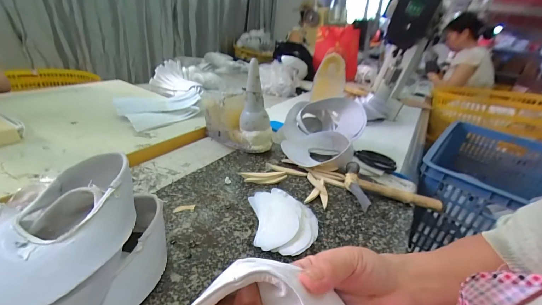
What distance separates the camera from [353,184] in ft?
1.632

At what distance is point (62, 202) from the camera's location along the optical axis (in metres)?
0.259

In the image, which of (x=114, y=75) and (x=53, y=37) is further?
(x=114, y=75)

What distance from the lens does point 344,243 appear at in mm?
391

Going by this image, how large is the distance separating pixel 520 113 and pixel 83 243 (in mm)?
1744

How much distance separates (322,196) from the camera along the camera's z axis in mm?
474

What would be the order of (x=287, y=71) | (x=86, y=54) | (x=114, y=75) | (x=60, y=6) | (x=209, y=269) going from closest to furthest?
(x=209, y=269) → (x=287, y=71) → (x=60, y=6) → (x=86, y=54) → (x=114, y=75)

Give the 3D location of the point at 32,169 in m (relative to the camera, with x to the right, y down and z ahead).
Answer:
(-0.417, 0.030, 0.447)

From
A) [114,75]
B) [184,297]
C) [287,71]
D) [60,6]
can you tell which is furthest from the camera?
[114,75]

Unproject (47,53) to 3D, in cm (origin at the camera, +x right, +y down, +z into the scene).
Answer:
(-152.9, -67.8, 175.4)

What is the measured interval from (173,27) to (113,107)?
2052 mm

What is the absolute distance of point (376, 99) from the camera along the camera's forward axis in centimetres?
101.0

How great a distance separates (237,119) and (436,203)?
455mm

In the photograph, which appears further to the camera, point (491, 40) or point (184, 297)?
point (491, 40)

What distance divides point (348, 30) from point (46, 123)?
1497mm

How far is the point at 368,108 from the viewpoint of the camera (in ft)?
3.127

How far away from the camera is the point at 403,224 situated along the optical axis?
17.52 inches

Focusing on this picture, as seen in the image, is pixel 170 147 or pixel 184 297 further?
pixel 170 147

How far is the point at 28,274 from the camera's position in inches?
8.24

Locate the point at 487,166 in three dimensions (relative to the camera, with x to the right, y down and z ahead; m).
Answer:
(0.956, 0.060, 1.129)

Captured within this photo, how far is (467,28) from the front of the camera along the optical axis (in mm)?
2102

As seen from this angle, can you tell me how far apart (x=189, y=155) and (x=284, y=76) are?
803 millimetres

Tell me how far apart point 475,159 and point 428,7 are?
68.1 cm
